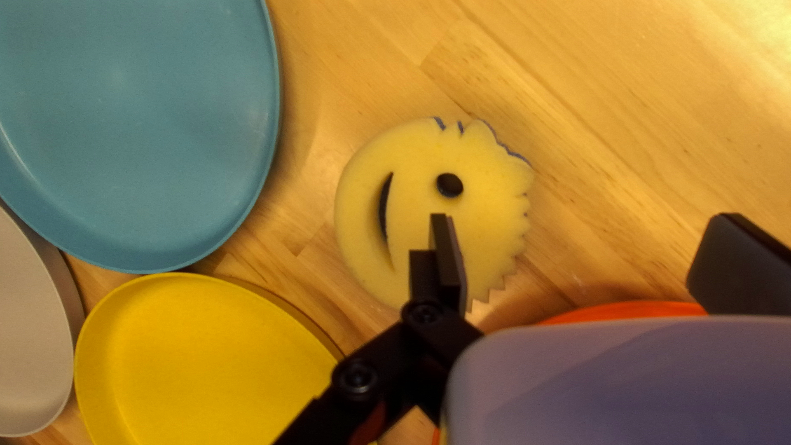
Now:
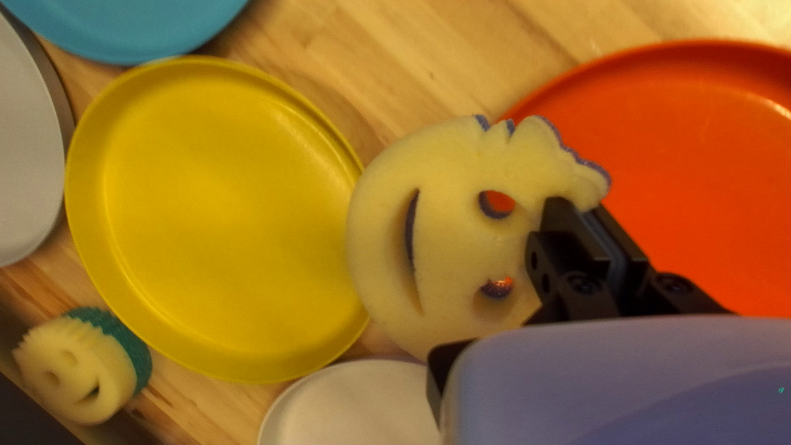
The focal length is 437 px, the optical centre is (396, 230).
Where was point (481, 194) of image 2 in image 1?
moved
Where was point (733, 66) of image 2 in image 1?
hidden
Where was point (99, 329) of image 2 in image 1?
out of view
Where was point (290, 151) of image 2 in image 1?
[285, 346]
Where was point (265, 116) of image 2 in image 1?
[261, 314]
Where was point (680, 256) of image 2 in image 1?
out of view
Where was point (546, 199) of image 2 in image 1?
moved
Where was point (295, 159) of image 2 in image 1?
[290, 353]
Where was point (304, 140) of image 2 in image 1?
[298, 338]
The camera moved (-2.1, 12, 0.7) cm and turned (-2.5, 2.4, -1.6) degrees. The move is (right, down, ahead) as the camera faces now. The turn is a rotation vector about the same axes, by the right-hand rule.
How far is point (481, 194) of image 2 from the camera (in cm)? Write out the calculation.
Same point in image 1: it moved, so can't triangulate
Estimated depth: about 16.1 cm
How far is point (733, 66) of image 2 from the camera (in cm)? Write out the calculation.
Same point in image 1: hidden, so can't triangulate
Estimated depth: about 22.6 cm
